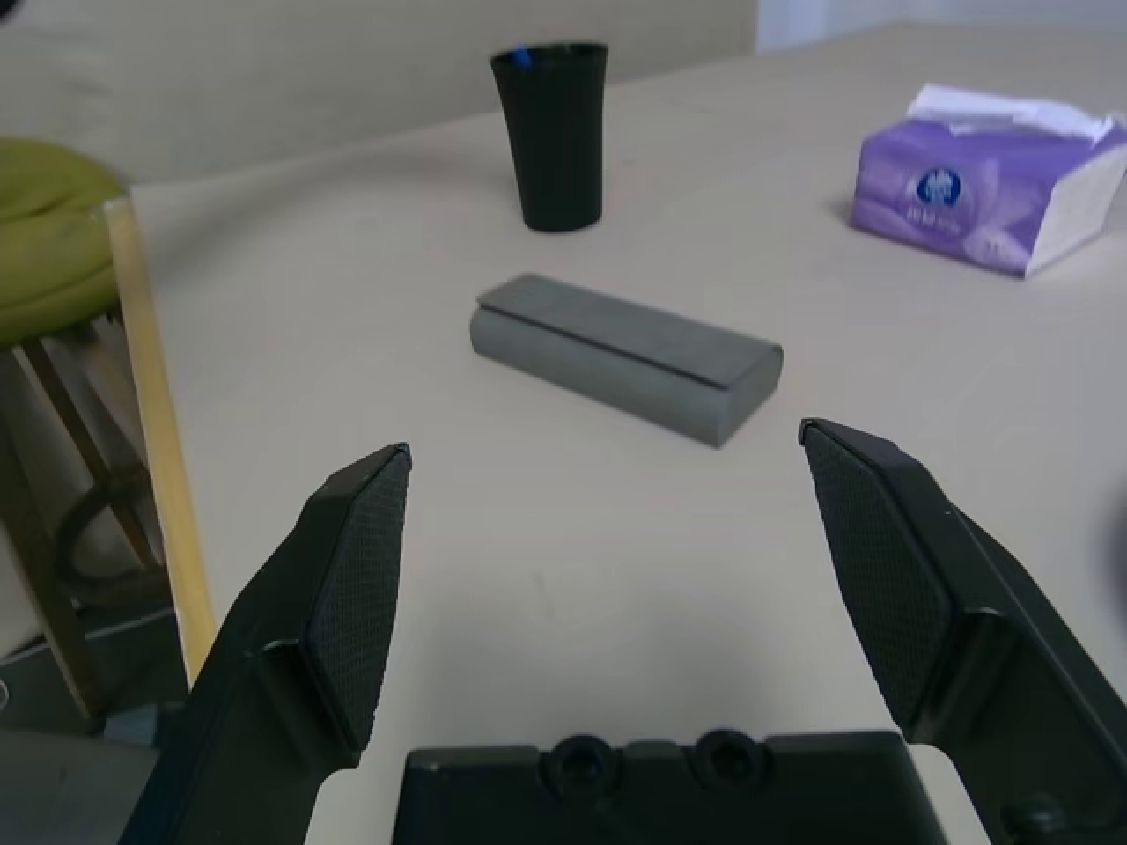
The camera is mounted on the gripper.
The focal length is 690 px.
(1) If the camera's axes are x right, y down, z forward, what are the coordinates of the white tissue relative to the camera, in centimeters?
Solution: [25.5, -19.3, 42.5]
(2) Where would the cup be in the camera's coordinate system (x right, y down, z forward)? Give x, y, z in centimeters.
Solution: [-0.2, -22.0, 45.0]
